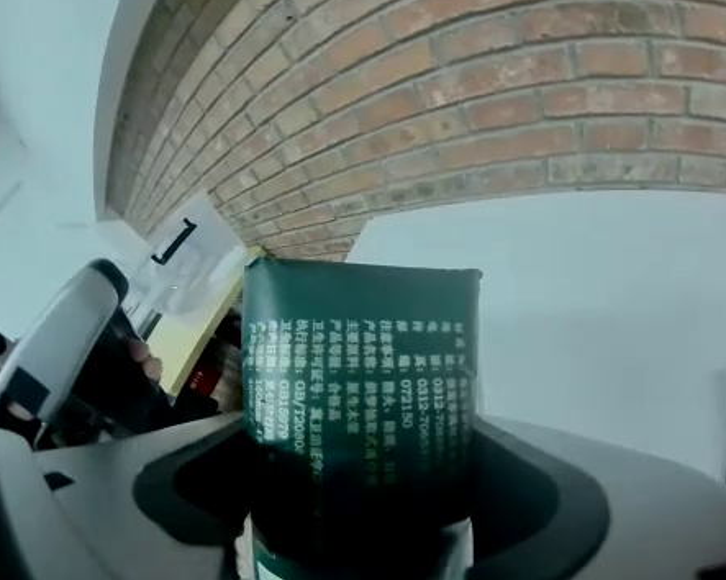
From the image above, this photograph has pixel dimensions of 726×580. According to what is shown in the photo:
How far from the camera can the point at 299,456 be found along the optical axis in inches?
3.02

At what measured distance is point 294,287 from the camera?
0.283ft

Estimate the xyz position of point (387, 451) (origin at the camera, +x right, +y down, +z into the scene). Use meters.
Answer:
(0.009, 0.057, 0.078)

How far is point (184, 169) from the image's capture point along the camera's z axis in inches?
27.49

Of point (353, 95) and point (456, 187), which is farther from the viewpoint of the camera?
point (456, 187)

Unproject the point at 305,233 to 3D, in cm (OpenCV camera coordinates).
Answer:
(-17.8, -17.6, 75.1)

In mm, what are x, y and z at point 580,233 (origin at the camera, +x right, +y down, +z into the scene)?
(322, -86, 296)

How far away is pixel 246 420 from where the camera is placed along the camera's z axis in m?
0.083

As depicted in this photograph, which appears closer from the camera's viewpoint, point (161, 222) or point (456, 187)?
point (456, 187)

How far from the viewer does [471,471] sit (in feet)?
0.269

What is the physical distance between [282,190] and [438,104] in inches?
17.67

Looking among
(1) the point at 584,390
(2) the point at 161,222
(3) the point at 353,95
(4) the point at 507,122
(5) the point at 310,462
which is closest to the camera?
(5) the point at 310,462

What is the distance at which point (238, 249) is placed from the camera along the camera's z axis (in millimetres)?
909

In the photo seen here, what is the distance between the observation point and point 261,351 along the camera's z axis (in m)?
0.083

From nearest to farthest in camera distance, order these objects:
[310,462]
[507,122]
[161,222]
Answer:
[310,462] → [507,122] → [161,222]

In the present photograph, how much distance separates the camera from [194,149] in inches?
23.90

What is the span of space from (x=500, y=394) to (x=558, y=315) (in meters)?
0.118

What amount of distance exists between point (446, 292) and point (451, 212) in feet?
1.411

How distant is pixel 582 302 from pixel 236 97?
2.369ft

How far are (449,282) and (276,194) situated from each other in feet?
2.228

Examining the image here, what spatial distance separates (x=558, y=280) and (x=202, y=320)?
36.68 inches

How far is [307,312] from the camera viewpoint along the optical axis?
85 millimetres

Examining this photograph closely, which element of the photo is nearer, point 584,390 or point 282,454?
point 282,454
